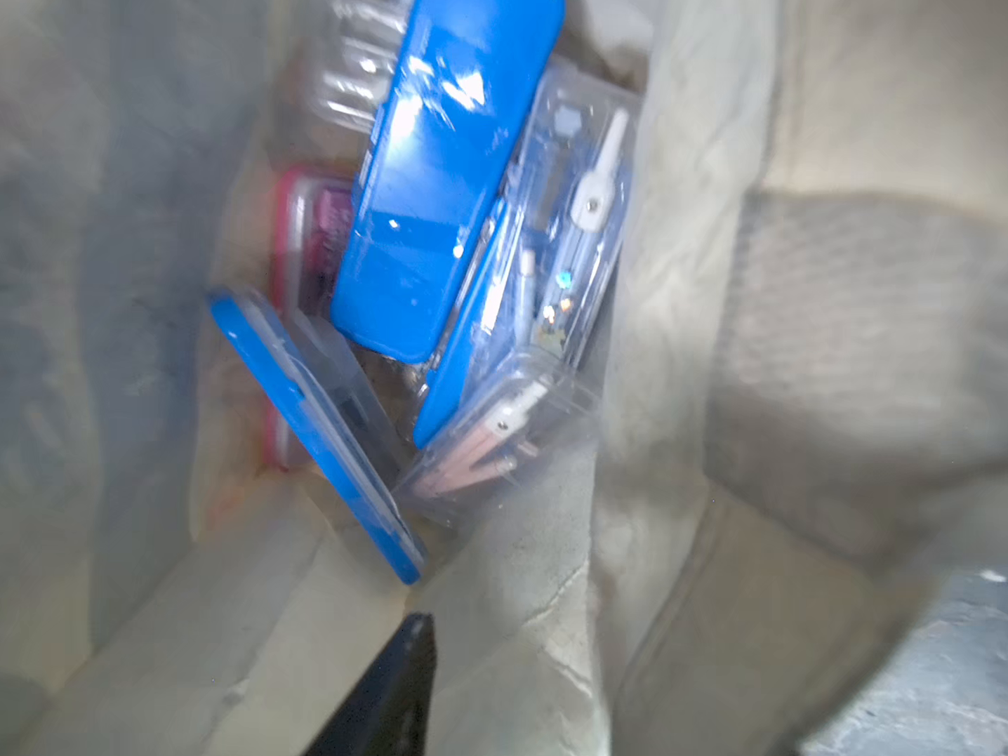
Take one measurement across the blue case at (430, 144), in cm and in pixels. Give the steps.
Actual size ≈ 4.1 cm
Opposite edges: (374, 127), (505, 168)
Size in the image = √((505 - 374)² + (168 - 127)²) = 137 px
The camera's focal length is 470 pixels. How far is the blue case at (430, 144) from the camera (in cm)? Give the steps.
Distance = focal length × actual size / size in the image = 470 × 4.1 / 137 = 14.1 cm
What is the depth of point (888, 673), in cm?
18.8
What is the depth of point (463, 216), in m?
0.162
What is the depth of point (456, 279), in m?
0.170
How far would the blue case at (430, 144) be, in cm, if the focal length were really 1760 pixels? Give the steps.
Distance = focal length × actual size / size in the image = 1760 × 4.1 / 137 = 52.7 cm
